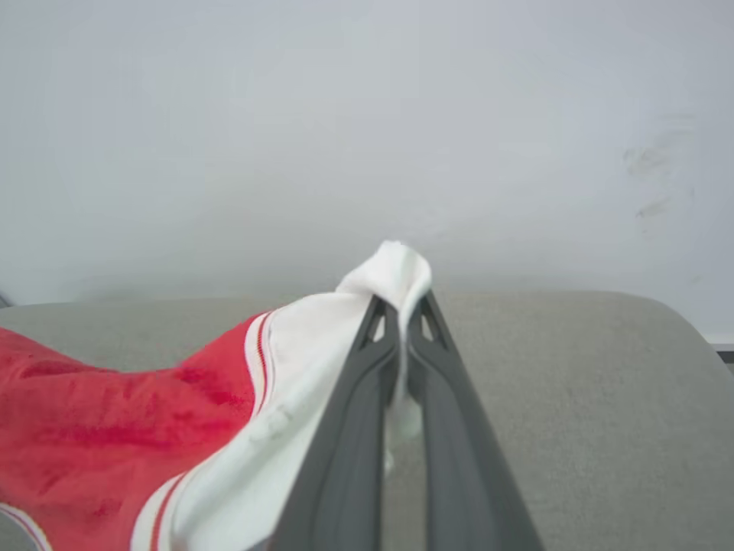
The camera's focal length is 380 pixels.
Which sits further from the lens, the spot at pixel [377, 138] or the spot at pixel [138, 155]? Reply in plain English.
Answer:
The spot at pixel [138, 155] is further away.
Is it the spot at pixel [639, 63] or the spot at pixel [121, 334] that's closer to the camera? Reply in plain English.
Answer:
That's the spot at pixel [639, 63].
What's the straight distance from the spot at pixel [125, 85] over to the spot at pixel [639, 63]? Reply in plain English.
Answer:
Around 70.3 cm, point to point.
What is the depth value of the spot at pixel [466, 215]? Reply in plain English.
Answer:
Depth: 58.4 cm.
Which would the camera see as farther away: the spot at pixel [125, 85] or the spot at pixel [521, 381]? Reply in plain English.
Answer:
The spot at pixel [125, 85], I'd say.
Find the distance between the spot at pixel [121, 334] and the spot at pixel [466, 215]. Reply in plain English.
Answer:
The distance is about 52.2 cm.
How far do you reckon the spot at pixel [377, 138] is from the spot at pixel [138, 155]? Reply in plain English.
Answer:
That's roughly 39.9 cm.
